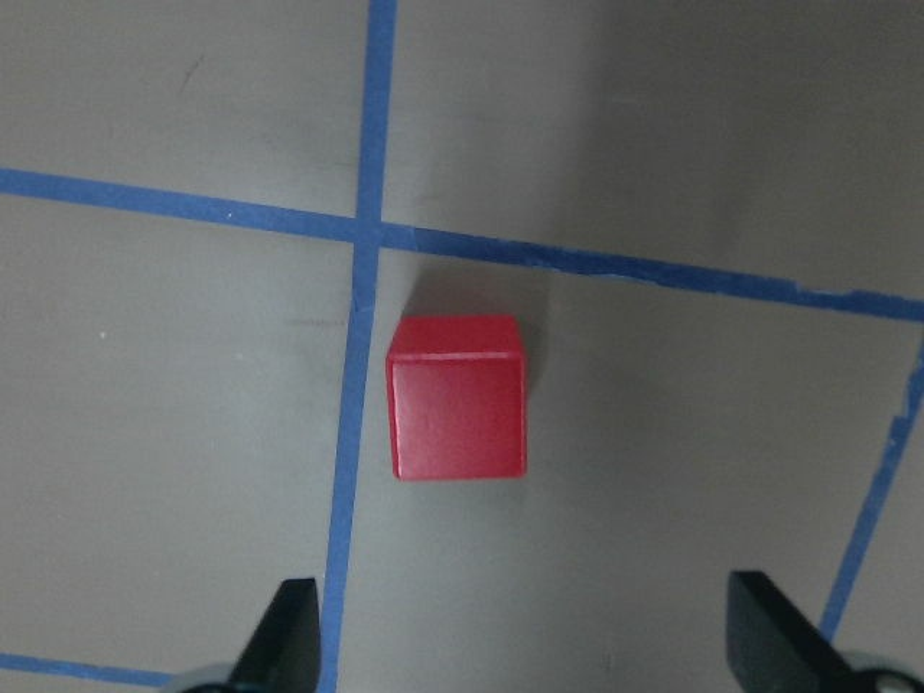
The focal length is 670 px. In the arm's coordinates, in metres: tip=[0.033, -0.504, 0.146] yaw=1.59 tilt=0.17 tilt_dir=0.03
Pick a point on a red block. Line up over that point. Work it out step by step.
Red block: pixel (454, 367)
Going straight down, the gripper lands at: (500, 445)
Gap right in the picture ≈ -0.015 m
Gap up in the picture ≈ 0.030 m
Picture right, in the arm's axes = (cos(yaw), sin(yaw)) = (cos(1.59), sin(1.59)) = (-0.019, 1.000)
Picture up, in the arm's axes = (-sin(yaw), cos(yaw)) = (-1.000, -0.019)
Move = gap right × picture right + gap up × picture up = -0.015 × (-0.019, 1.000) + 0.030 × (-1.000, -0.019) = (-0.030, -0.016) m
Target = tip + move = (0.033, -0.504) + (-0.030, -0.016) = (0.003, -0.520) m
Length of the move = √((-0.030)² + (-0.016)²) = 0.034 m
Already lined up (within 0.02 m)? 0.034 ≥ 0.02, so no
